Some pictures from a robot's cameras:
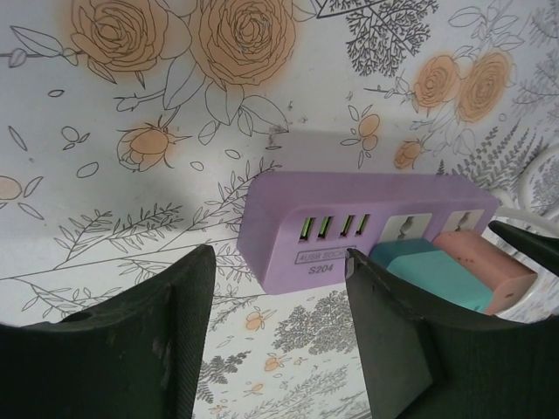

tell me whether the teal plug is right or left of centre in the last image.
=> Right.
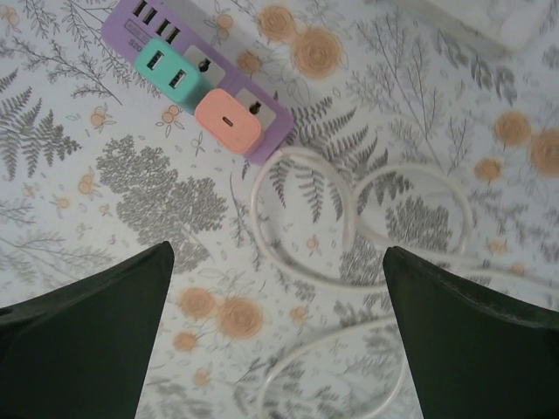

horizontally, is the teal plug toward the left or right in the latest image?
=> Left.
